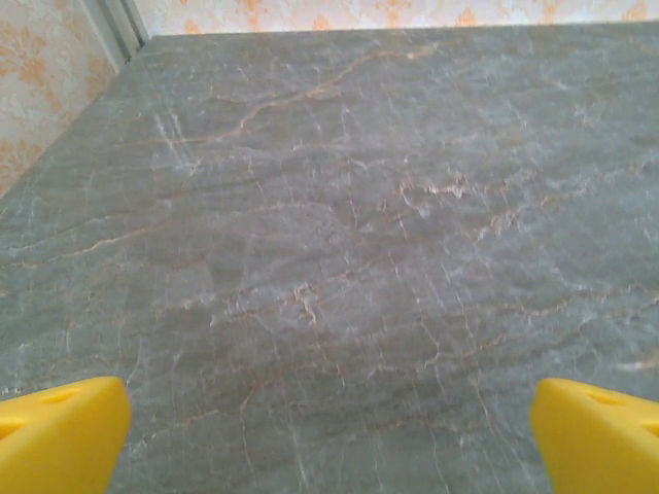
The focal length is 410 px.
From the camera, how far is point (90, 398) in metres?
0.08

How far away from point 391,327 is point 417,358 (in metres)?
0.02

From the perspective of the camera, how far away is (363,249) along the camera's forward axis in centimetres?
21.2

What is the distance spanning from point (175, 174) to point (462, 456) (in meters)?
0.23

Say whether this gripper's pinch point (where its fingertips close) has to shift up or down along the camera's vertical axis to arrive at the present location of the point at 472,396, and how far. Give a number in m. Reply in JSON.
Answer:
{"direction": "down", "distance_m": 0.024}

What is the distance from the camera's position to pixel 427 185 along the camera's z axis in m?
0.24

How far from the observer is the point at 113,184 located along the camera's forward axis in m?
0.27

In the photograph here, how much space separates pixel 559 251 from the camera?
0.20 meters

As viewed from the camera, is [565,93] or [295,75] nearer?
[565,93]

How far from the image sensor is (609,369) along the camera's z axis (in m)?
0.16

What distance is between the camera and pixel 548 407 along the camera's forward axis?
88 millimetres

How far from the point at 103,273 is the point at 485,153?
234 millimetres

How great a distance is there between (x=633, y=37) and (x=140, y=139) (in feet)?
1.29

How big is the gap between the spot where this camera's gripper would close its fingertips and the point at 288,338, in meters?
0.09

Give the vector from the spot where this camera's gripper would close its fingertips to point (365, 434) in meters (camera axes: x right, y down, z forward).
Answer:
(0.014, 0.037, 0.062)

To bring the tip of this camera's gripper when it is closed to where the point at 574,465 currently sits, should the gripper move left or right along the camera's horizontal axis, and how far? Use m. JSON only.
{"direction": "right", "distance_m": 0.048}

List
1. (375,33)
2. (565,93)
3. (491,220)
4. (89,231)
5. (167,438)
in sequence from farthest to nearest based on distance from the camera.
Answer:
(375,33), (565,93), (89,231), (491,220), (167,438)

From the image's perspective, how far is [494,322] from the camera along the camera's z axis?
0.18 metres

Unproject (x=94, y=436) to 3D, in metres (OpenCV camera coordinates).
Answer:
(-0.047, 0.039, 0.082)

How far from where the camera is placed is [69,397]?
0.08 m

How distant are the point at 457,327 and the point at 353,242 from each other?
0.226 feet

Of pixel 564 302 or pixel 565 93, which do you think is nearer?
pixel 564 302

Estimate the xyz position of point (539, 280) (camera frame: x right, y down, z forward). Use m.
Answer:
(0.101, 0.015, 0.190)

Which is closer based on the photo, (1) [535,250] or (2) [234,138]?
(1) [535,250]

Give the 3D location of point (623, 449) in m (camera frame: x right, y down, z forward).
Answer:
(0.050, 0.033, 0.067)

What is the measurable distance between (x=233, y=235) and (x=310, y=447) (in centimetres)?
12.1

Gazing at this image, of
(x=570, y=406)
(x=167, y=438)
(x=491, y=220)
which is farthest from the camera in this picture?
(x=491, y=220)
